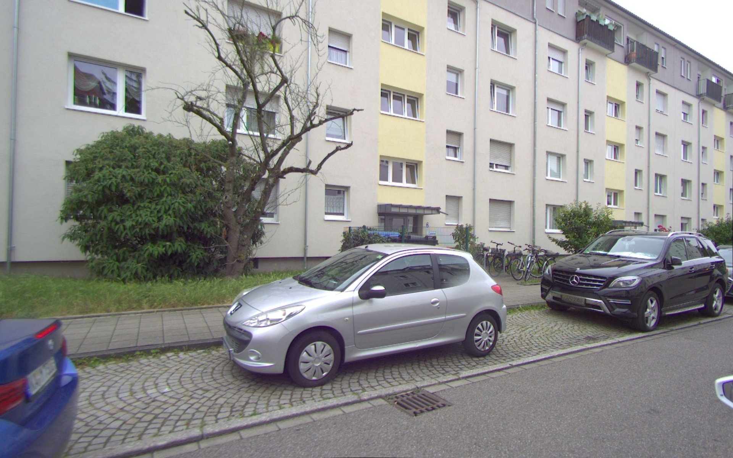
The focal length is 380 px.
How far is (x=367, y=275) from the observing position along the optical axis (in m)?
4.38

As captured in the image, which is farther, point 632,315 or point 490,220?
point 490,220

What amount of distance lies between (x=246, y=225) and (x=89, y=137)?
5188 millimetres

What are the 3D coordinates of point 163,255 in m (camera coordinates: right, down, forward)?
(-4.75, 0.54, 8.70)

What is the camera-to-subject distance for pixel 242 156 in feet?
34.3

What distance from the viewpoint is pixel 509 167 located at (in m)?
18.8

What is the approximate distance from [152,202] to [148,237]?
2.79ft

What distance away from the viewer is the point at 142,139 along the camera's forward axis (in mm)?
8669

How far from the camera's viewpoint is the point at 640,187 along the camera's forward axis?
82.6 feet

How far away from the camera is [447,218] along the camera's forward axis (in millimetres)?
16808

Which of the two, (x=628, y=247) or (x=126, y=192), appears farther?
(x=628, y=247)

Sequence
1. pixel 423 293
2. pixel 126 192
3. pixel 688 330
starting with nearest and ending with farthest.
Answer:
1. pixel 423 293
2. pixel 688 330
3. pixel 126 192

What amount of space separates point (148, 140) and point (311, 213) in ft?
19.1

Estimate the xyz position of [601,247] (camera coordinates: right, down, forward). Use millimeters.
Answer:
(5625, 377, 9084)

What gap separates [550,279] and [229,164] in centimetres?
731

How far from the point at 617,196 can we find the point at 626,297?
20.9 meters

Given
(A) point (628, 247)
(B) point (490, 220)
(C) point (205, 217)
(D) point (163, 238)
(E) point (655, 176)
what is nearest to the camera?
(D) point (163, 238)

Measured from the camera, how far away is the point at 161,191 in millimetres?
8029

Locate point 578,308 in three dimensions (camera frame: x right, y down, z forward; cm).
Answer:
(452, 158, 811)

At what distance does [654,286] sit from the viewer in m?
6.93

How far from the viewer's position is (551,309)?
7895 millimetres

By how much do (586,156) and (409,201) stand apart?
43.0ft

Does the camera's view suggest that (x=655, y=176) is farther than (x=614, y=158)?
Yes
